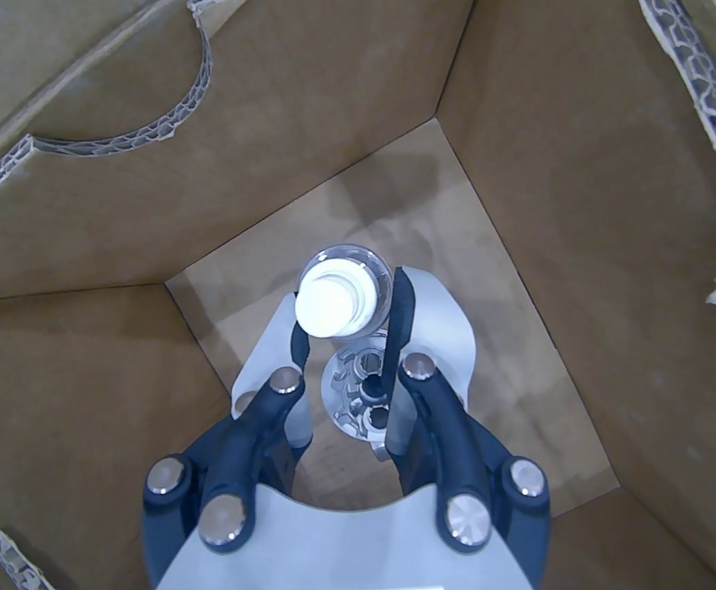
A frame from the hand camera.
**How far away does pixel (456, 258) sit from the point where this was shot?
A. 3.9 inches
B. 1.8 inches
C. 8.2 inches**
C

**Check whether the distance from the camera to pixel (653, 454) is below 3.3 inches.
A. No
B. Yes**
A

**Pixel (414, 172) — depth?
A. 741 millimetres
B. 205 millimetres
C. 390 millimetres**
B

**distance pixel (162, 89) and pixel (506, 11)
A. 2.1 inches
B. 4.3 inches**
B

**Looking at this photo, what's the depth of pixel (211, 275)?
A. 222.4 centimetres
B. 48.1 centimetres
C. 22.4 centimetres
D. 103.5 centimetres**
C

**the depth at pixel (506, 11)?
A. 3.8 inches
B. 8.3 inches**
A

